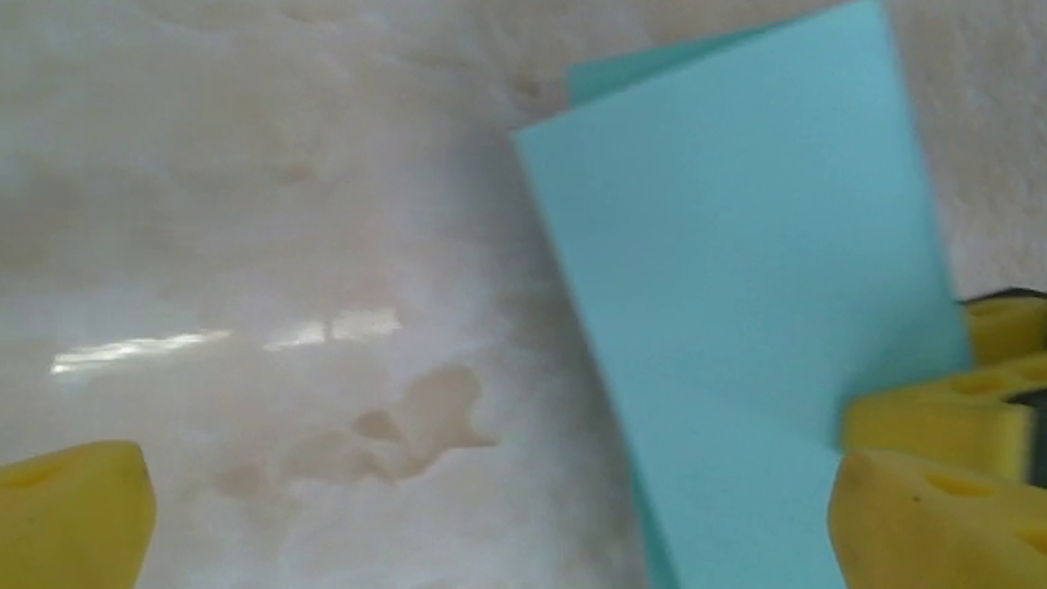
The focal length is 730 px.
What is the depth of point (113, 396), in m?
0.159
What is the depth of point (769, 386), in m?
0.171
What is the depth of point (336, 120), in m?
0.197
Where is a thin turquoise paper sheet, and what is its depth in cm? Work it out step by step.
Pixel: (734, 196)
Edge pixels: (609, 386), (952, 299)
Apparent size = √((952 − 609)² + (386 − 299)²) = 354 px
Actual size ≈ 8.3 cm
Depth = focal length × actual size / apparent size = 730 × 8.3 / 354 = 17.1 cm
